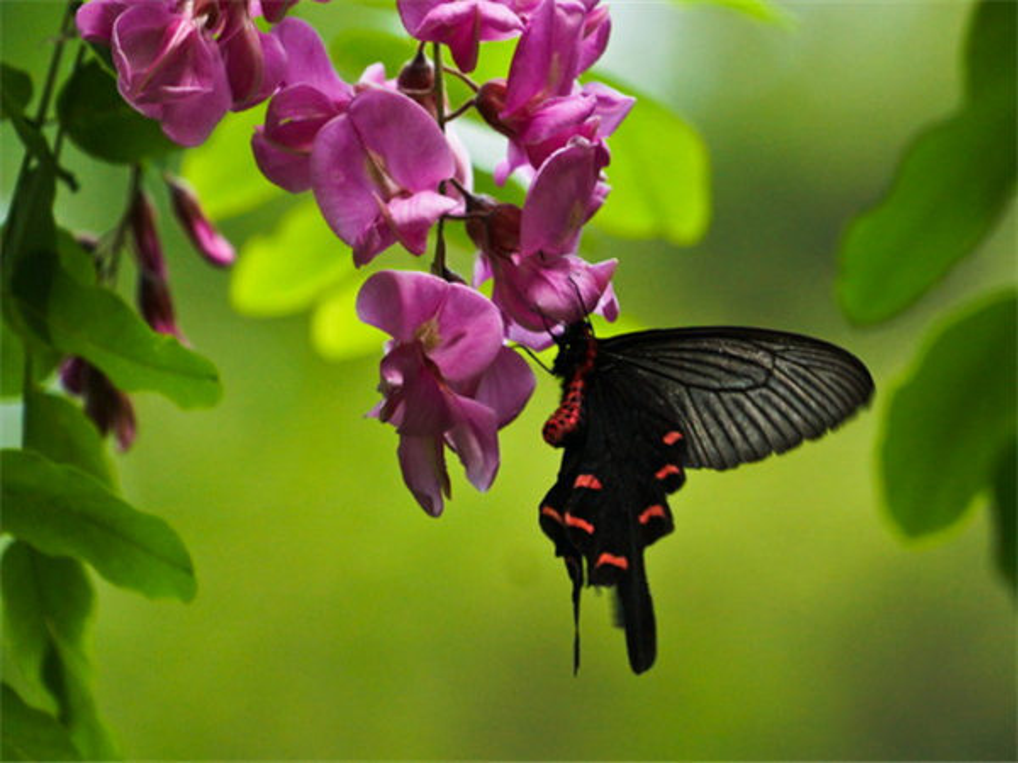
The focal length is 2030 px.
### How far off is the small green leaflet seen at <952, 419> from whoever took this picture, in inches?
Roughly 13.8 inches.

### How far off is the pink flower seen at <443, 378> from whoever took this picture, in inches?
Roughly 10.7 inches.

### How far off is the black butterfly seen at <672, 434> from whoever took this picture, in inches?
Roughly 12.3 inches.

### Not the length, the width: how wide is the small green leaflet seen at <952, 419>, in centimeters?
Roughly 2.2 centimeters.

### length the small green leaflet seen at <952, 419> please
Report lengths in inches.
Roughly 1.7 inches.

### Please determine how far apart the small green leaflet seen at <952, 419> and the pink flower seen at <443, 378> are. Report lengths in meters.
Roughly 0.116 meters.

